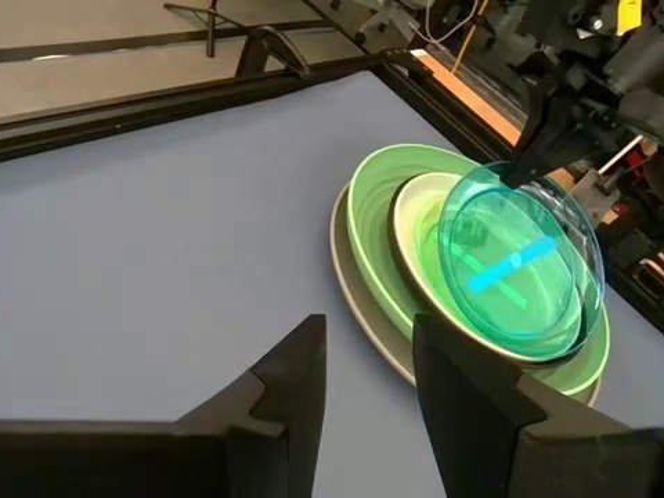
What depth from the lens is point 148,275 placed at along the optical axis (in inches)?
11.21

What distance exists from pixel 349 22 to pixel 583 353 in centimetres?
312.7

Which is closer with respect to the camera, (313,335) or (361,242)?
(313,335)

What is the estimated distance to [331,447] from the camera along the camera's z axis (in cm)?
26.4

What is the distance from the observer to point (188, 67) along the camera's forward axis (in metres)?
2.06

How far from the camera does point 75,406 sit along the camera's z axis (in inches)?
8.85

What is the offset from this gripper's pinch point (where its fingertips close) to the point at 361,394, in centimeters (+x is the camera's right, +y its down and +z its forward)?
(1.1, 7.6, 18.4)

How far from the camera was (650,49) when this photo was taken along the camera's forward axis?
12.06 inches

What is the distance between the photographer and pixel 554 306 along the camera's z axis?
0.38 m

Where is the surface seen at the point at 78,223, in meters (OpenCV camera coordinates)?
(-0.165, -0.017, 0.287)

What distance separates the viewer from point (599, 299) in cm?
38.6

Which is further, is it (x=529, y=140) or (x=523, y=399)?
(x=529, y=140)

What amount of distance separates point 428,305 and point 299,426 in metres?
0.27

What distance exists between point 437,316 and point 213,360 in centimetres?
15.8

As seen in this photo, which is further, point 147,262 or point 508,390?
point 147,262

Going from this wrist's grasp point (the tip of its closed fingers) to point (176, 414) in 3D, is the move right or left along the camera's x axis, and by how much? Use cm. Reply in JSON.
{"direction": "left", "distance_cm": 9.4}

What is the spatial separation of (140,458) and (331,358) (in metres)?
0.27

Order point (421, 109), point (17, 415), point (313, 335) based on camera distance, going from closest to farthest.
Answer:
1. point (313, 335)
2. point (17, 415)
3. point (421, 109)

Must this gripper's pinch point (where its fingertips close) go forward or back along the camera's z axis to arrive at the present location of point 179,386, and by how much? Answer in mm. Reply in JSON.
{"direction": "forward", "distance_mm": 141}

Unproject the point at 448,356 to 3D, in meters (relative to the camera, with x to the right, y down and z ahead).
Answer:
(0.021, 0.020, 0.082)

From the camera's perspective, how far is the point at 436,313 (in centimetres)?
32.2

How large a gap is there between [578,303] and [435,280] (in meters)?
0.14

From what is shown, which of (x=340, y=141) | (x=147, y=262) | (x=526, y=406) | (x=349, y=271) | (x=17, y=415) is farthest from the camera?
(x=340, y=141)

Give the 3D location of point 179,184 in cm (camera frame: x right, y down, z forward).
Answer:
(-11.7, -4.9, 34.1)

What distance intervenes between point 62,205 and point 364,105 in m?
0.34

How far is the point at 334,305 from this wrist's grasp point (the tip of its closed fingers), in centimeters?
22.1

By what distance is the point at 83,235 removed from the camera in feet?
0.93
